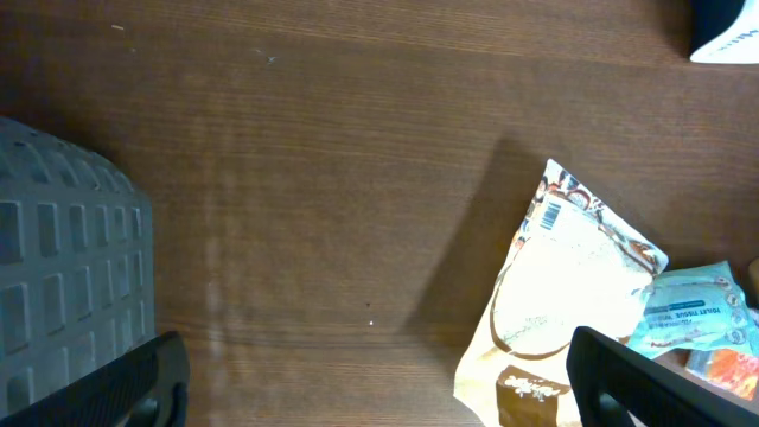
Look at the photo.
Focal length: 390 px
From the viewpoint of someone looking back toward the camera, is the barcode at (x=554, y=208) on their left or right? Answer in JSON. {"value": "left"}
Which direction in the camera image, right or left, would you advise sending the gripper so it ends up farther from the barcode? Answer in JSON. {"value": "left"}
Should the camera swing left or right to carry the snack bag at (x=696, y=319) away from the centre of the view? Answer in JSON. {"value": "left"}
